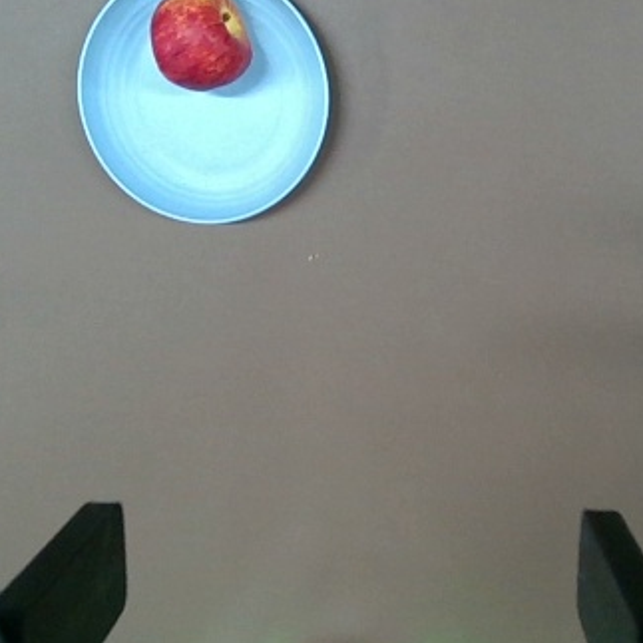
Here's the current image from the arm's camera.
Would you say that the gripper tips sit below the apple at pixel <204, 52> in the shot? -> Yes.
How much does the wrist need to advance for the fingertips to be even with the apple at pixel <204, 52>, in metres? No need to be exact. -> For the fingertips to be even with the apple at pixel <204, 52>, the arm must advance 0.37 metres.
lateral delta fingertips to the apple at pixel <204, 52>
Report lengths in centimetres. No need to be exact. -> Measured left/right from the fingertips, the apple at pixel <204, 52> sits 12 centimetres left.
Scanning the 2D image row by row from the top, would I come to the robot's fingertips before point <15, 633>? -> Yes.
